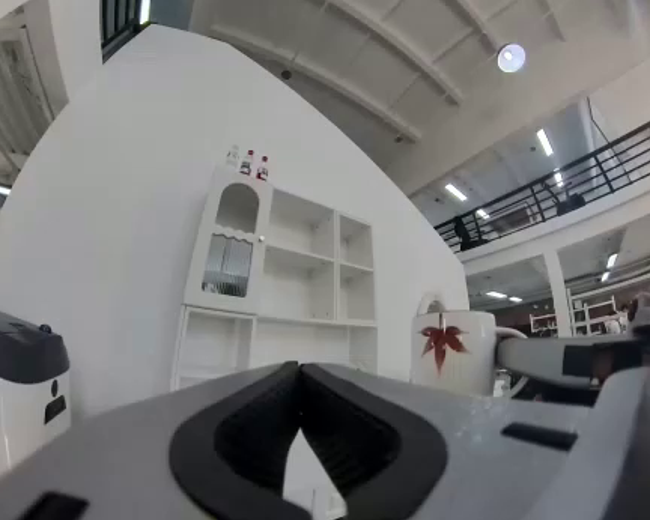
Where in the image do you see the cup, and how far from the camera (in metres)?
(459, 347), 0.166 metres

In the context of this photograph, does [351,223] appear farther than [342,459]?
Yes

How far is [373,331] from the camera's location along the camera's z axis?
1273mm

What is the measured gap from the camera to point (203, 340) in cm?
95.5

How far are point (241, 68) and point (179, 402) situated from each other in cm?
258.6

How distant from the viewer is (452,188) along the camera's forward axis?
6.008 m

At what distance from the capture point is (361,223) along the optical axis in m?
1.446

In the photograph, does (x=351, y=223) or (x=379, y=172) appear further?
(x=379, y=172)

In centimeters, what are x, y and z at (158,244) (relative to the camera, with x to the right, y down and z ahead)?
(-81.4, -7.5, 94.1)

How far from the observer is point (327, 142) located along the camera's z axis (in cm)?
194.1

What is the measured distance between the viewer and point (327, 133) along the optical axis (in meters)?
1.996

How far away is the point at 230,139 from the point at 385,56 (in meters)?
5.059

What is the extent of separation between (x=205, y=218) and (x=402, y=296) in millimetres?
1592

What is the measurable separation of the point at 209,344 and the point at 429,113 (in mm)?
7193

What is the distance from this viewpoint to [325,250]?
4.285 feet

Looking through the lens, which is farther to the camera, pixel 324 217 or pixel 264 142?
pixel 264 142

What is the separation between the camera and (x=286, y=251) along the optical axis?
1091mm

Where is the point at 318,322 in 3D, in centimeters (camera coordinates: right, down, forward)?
(-3.0, 29.9, 106.3)
